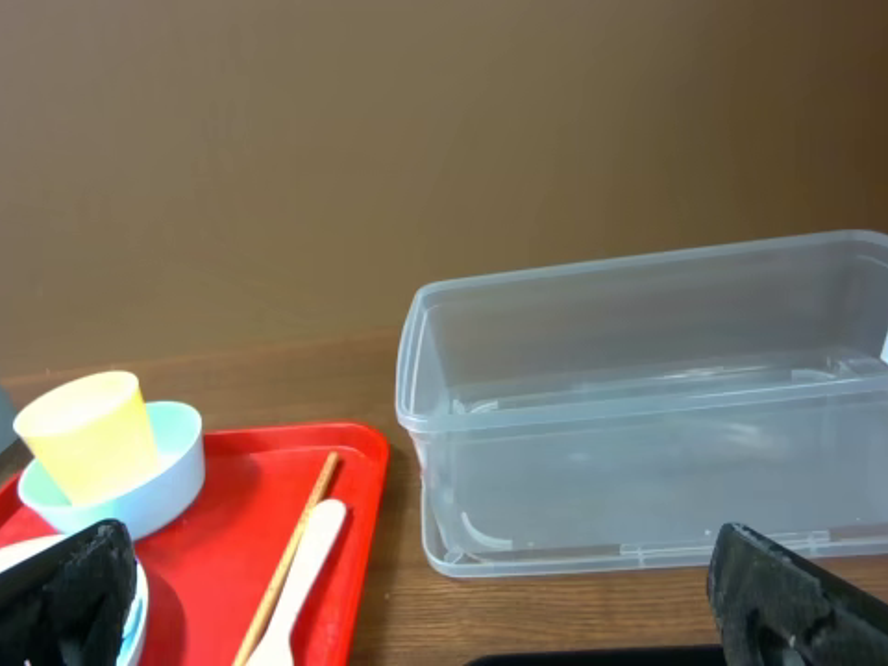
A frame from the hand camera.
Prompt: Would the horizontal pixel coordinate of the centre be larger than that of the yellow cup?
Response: yes

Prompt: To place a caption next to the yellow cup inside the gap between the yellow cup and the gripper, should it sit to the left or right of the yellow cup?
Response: right

